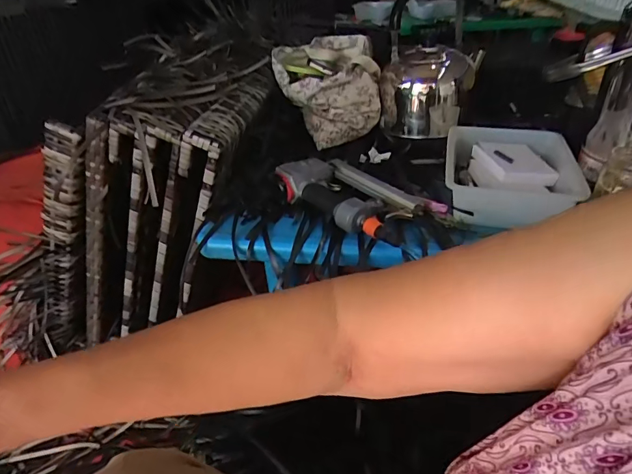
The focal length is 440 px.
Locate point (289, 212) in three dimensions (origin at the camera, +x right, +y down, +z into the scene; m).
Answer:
(-0.048, -0.044, 0.793)

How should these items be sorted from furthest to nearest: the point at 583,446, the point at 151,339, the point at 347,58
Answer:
the point at 347,58 > the point at 151,339 > the point at 583,446

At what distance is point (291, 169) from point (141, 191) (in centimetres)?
28.9

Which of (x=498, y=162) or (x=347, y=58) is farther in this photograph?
(x=347, y=58)

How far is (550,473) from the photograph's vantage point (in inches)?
7.81

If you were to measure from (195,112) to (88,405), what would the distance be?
2.047 feet

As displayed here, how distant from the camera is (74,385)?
23.9cm

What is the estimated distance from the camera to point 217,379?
27.6 centimetres

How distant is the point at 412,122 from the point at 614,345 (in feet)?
3.150

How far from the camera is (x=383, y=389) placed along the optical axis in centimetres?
32.3

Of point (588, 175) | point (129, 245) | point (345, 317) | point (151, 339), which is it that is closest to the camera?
point (151, 339)

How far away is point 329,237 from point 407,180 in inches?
9.79

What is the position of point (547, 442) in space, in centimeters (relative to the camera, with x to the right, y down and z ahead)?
(11.2, 9.9, 21.1)

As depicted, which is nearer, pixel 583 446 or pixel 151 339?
pixel 583 446

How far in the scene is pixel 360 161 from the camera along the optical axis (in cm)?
89.5

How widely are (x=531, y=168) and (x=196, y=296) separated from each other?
2.262ft

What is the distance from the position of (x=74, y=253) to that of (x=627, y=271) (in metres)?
1.012

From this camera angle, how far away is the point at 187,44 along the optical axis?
95.1 centimetres

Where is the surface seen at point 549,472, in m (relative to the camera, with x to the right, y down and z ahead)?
(0.107, 0.108, 0.199)

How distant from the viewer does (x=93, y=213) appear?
2.911 ft

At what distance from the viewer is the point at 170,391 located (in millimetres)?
263

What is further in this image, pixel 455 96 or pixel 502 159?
pixel 455 96

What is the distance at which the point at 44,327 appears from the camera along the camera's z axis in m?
1.037
